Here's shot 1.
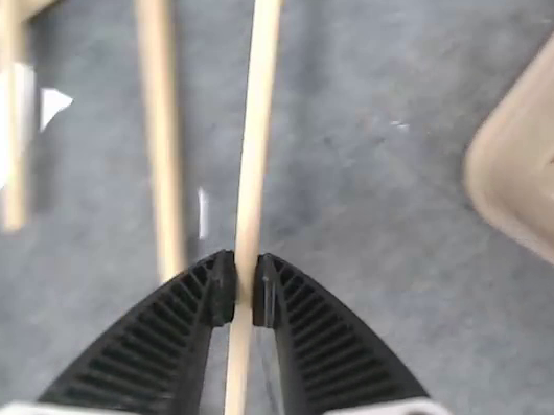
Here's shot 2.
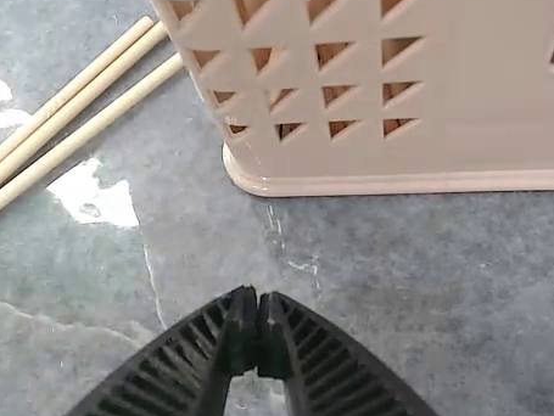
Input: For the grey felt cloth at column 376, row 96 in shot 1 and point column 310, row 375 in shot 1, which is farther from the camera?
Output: The grey felt cloth at column 376, row 96 in shot 1, it's more distant.
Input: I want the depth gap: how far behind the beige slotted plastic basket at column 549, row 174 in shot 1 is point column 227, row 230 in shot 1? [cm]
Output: The gap is 3.8 cm.
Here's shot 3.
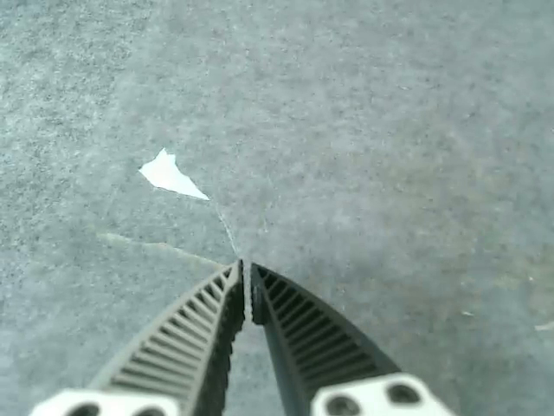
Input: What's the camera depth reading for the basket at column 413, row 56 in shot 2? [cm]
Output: I'd estimate 12.8 cm.
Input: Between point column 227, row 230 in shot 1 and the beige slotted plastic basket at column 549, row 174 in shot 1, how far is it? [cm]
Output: It comes to 8.3 cm.
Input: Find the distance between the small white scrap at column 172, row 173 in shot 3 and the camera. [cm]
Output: 20.6 cm.
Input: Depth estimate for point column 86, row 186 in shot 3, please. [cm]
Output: About 20.6 cm.
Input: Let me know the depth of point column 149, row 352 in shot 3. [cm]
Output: 9.0 cm.
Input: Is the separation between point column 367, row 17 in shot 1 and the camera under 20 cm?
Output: Yes
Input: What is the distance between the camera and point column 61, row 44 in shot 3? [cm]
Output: It's about 24.6 cm away.
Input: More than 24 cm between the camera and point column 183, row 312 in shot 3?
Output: No
